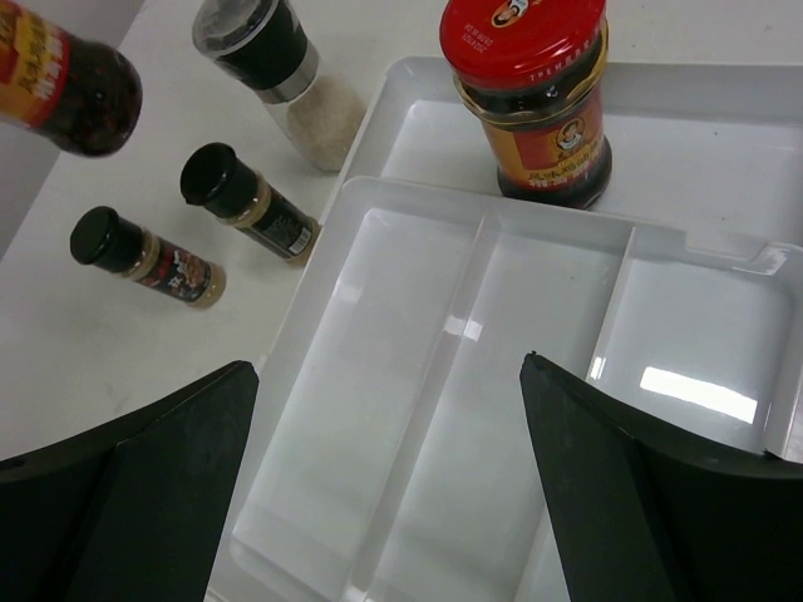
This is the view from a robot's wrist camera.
Query: From fingertips to the tray seen at column 389, row 488, what's the distance, in cm?
Result: 15.6 cm.
Query: Give the straight-line distance between the slim jar seen at column 255, row 38 and the tool tip. (Unit: cm)
Result: 22.6 cm.
Query: which one closer to gripper, the red-capped jar seen at column 528, row 59 or the black-capped jar seen at column 109, row 243?
Result: The red-capped jar.
